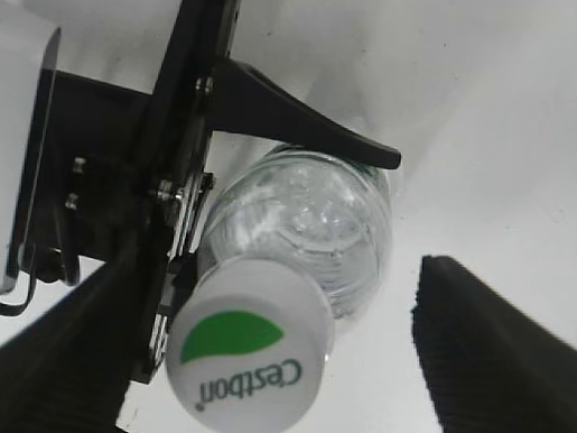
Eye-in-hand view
i need the depth for point (360, 387)
Report lengths in millimetres. A rough figure will do. Just the number. 320
i need the depth for point (208, 54)
Report lengths in millimetres. A rough figure will do. Just the number. 209
i need the depth for point (247, 197)
Report lengths in millimetres. A rough figure will do. Just the number. 175
i need the depth for point (356, 210)
Report lengths in millimetres. A rough figure will do. Just the number. 182
i need the depth for point (346, 403)
Report lengths in millimetres. A rough figure will do. Just the number. 324
i need the depth for point (55, 352)
Report lengths in millimetres. A rough figure will do. Just the number. 83
